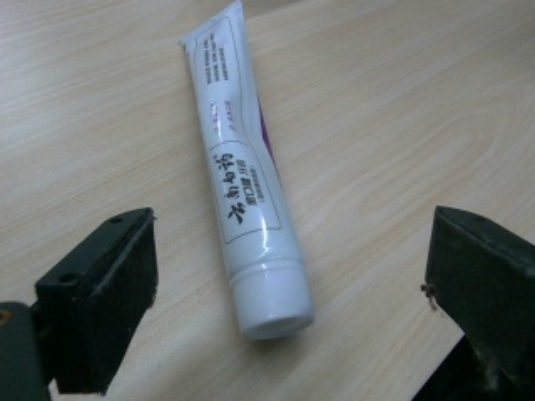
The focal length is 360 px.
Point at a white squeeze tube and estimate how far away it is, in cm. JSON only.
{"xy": [263, 254], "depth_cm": 12.7}
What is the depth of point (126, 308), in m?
0.079
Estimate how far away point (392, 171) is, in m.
0.195
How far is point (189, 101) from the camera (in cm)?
20.8
